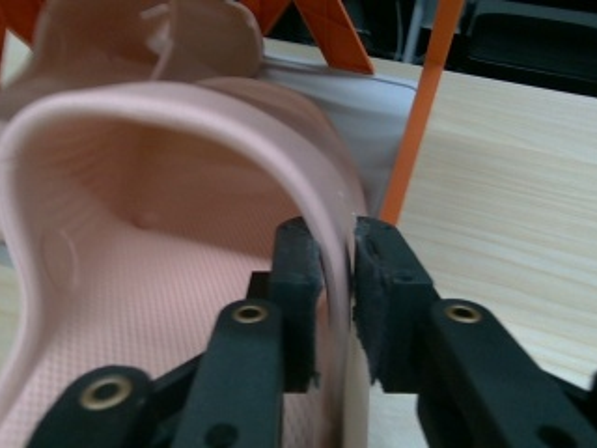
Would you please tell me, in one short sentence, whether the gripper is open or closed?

The gripper is closed on the edge of an object.

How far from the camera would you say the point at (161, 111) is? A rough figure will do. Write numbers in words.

nine centimetres

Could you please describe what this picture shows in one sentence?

A black gripper is holding the edge of a pink slipper, with another pink slipper and some orange bars behind it.

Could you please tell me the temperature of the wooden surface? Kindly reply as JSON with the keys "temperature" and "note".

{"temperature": null, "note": "The temperature of the wooden surface can't be told from a photo."}

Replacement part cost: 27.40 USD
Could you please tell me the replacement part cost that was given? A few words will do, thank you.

27.40 USD

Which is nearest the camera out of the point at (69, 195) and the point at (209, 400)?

the point at (209, 400)

